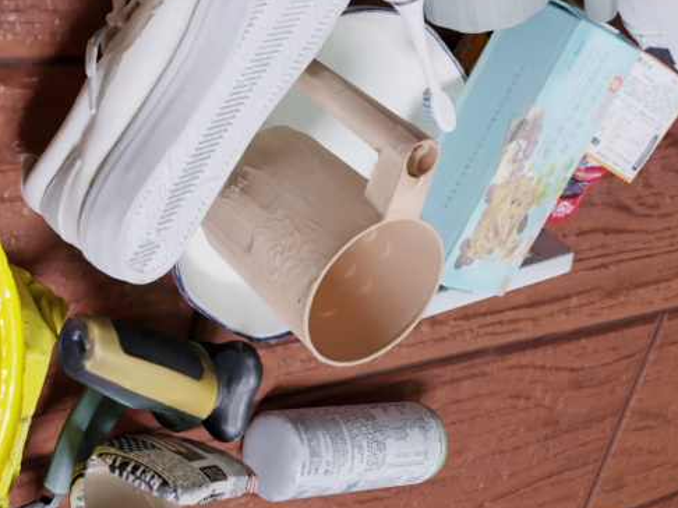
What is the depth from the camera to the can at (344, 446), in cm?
86.9
